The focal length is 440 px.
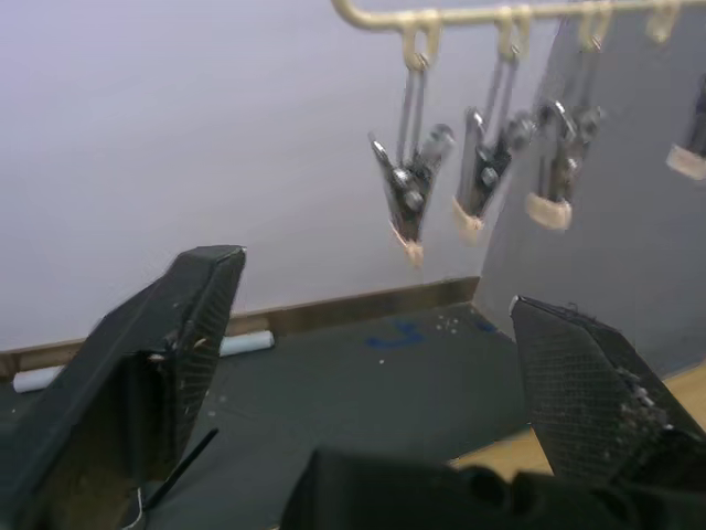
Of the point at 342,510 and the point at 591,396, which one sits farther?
the point at 591,396

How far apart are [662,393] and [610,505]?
21mm

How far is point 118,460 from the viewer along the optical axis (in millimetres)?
68

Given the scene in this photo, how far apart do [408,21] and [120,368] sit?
227 mm

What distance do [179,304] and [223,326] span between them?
0.059 ft

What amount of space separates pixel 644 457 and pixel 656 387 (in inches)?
0.44

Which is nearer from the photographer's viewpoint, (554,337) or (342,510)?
(342,510)

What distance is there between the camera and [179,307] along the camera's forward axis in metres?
0.069

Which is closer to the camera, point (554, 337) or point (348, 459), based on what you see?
point (348, 459)

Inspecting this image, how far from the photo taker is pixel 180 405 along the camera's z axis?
6.9cm

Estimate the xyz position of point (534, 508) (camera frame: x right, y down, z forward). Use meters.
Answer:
(0.023, 0.031, 0.054)

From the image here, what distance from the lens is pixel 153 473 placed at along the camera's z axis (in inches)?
2.88

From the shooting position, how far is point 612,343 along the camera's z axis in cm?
7.7

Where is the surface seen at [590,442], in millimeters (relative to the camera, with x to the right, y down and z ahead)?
(41, 31, 73)

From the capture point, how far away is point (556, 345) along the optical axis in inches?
3.40

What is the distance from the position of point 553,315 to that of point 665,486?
34 mm

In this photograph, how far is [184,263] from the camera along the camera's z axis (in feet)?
0.260

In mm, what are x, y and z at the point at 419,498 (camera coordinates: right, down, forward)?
(8, 29, 53)

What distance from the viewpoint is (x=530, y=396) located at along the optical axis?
92 millimetres

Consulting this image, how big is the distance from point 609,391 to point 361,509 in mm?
47

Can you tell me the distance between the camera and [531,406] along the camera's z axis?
0.091 metres
